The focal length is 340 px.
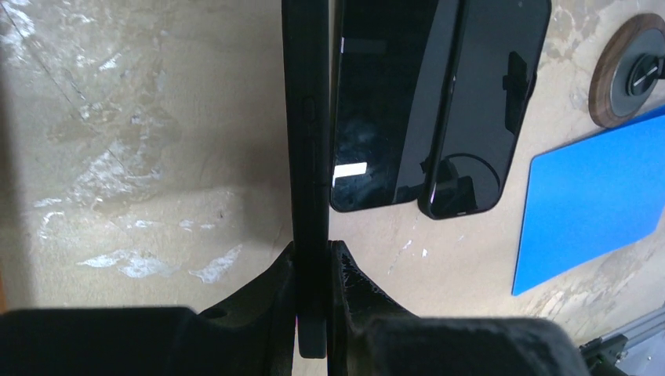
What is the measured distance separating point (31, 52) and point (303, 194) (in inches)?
4.62

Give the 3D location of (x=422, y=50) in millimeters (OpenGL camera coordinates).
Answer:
(47, 77, -184)

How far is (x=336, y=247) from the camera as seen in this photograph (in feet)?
0.442

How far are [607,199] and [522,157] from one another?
15.4 cm

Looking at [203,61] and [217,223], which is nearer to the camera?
[203,61]

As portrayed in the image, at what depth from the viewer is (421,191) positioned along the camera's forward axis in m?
0.227

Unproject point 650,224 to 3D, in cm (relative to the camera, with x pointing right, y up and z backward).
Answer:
(37.5, -4.0, -39.9)

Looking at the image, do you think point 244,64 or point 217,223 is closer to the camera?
point 244,64

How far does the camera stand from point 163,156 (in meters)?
0.157

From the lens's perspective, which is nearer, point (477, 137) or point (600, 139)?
point (477, 137)

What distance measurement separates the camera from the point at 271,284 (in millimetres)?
95

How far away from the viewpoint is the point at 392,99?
7.43 inches

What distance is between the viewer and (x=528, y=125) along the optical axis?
0.263m

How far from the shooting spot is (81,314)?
0.034 metres

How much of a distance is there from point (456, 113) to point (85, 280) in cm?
22.3

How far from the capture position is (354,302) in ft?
0.275

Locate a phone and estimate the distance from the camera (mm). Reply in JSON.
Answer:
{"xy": [307, 117], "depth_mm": 94}

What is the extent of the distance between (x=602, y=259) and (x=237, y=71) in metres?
0.489
